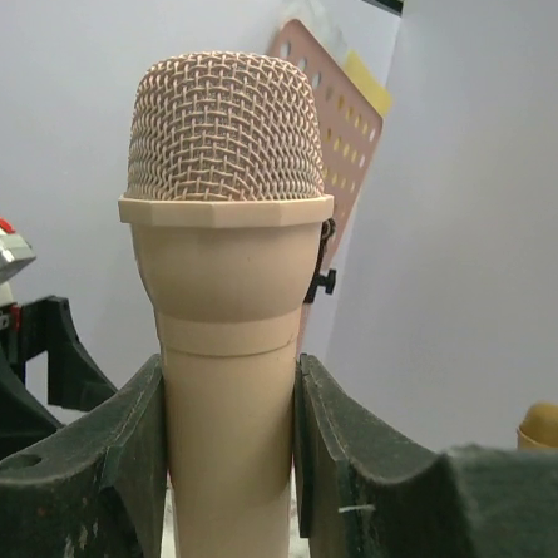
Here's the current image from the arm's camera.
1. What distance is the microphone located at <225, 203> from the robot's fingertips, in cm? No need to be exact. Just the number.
6
